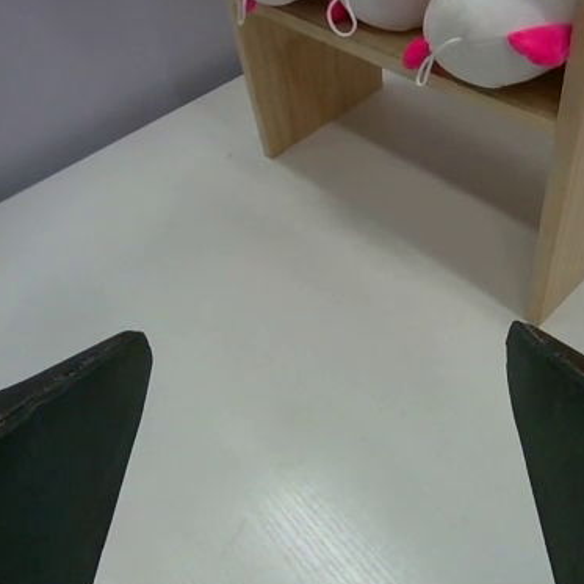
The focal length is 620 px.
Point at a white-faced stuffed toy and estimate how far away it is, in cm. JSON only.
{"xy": [498, 14], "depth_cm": 37.0}
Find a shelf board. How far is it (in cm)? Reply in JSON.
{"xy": [529, 104], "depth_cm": 41.8}
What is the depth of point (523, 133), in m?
0.738
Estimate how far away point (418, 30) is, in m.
0.488
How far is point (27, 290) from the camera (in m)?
0.653
